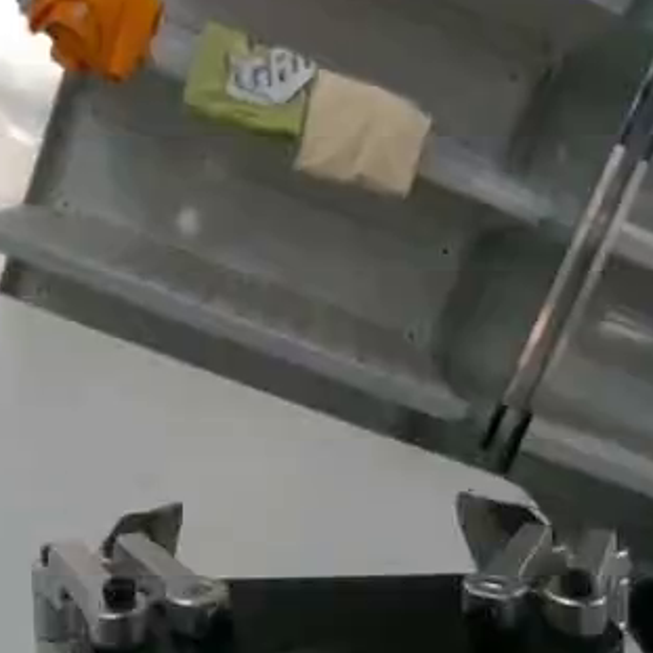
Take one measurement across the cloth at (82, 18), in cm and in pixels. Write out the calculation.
True span ≈ 19.1 cm
Edges: (30, 6), (152, 36)
Apparent span = √((152 - 30)² + (36 - 6)²) = 126 px
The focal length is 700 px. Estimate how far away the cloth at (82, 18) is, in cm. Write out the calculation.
Depth = focal length · true span / apparent span = 700 · 19.1 / 126 = 106.1 cm
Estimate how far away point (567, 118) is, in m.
1.387
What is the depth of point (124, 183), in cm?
148.3
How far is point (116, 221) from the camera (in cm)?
150.3
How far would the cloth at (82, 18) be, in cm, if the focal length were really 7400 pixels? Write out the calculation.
Depth = focal length · true span / apparent span = 7400 · 19.1 / 126 = 1121.7 cm
